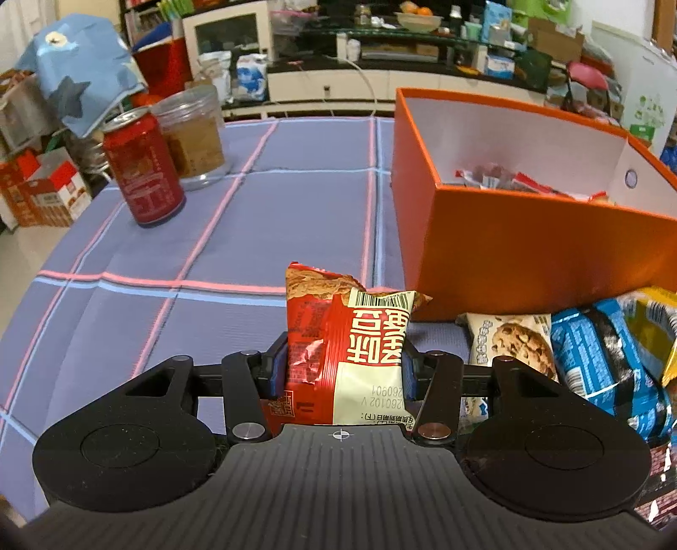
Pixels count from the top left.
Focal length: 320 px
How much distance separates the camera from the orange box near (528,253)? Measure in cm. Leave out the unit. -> 14.8
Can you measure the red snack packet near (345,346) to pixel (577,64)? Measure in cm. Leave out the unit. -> 163.9
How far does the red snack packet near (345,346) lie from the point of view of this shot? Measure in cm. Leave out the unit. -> 12.7
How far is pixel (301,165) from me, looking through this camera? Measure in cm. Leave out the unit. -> 34.1
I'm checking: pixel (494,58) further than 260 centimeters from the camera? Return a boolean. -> False
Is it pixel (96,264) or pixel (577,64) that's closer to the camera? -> pixel (96,264)
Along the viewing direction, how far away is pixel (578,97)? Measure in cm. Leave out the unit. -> 111.5
